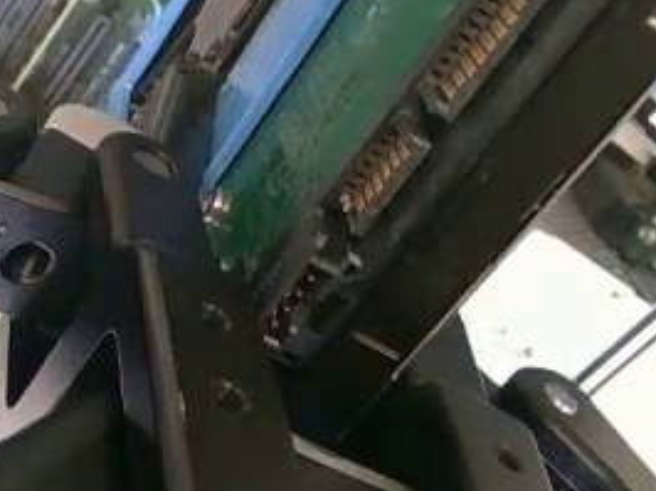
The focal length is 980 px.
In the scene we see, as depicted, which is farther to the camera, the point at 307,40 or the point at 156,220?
the point at 307,40

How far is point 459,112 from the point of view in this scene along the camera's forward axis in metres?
0.104

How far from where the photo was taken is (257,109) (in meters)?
0.134

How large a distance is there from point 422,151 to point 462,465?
0.032 metres

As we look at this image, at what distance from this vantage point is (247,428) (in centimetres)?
8.3

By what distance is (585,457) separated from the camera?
0.118 metres

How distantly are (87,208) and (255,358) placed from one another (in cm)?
3.4

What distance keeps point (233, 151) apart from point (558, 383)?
0.053 meters

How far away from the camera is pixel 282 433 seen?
85mm

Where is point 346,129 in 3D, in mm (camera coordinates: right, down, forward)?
(2, -14, 114)

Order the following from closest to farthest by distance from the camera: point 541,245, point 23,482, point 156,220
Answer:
point 23,482 < point 156,220 < point 541,245

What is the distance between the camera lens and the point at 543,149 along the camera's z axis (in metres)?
0.103

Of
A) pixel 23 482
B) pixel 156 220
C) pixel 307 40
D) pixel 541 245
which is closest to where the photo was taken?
pixel 23 482

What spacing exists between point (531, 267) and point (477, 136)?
0.268 metres

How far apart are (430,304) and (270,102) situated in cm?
3.8

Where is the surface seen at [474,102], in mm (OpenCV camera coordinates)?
(15, -15, 103)

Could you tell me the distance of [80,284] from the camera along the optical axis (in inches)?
4.38

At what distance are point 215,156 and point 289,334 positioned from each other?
0.034 meters

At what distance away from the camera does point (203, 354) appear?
8.8cm

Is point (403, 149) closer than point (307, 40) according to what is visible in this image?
Yes

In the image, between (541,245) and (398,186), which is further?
(541,245)

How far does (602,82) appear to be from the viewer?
99 mm

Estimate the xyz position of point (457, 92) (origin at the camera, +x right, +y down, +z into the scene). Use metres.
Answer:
(0.013, -0.016, 0.104)
